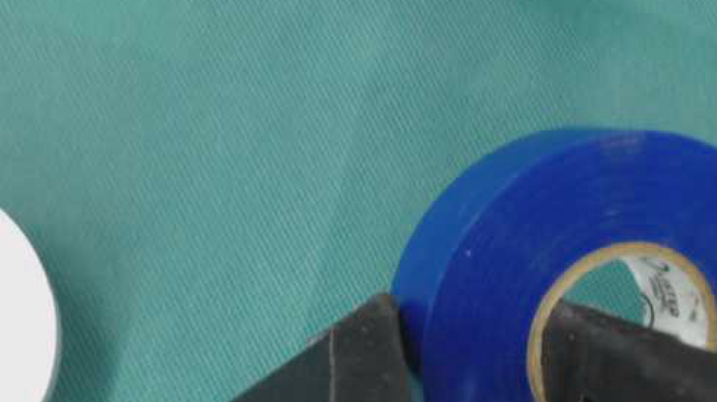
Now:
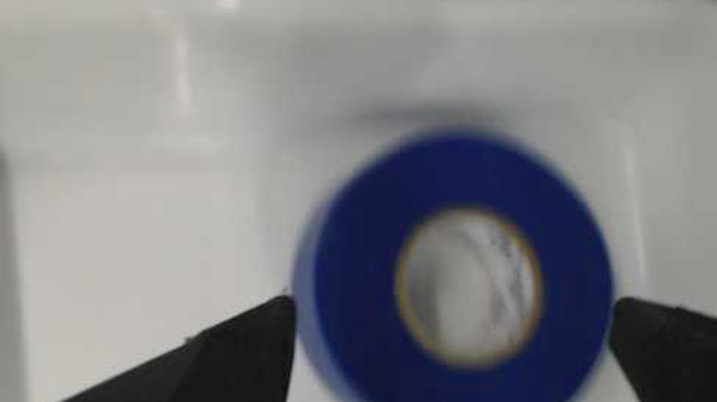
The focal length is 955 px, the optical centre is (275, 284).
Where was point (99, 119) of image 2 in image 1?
out of view
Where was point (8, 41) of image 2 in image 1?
out of view
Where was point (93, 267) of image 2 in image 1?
out of view
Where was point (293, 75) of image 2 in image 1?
out of view
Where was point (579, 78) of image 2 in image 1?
out of view
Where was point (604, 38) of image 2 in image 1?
out of view
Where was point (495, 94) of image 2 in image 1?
out of view
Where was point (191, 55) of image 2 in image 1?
out of view
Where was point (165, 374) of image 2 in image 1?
on the gripper
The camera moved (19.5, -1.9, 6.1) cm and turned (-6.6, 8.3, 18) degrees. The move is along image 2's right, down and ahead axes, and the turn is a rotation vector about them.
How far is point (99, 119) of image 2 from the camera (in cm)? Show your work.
Same point in image 1: out of view, so can't triangulate
Depth ≈ 21.3 cm
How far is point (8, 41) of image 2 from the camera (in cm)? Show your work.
Same point in image 1: out of view, so can't triangulate
Depth ≈ 18.3 cm
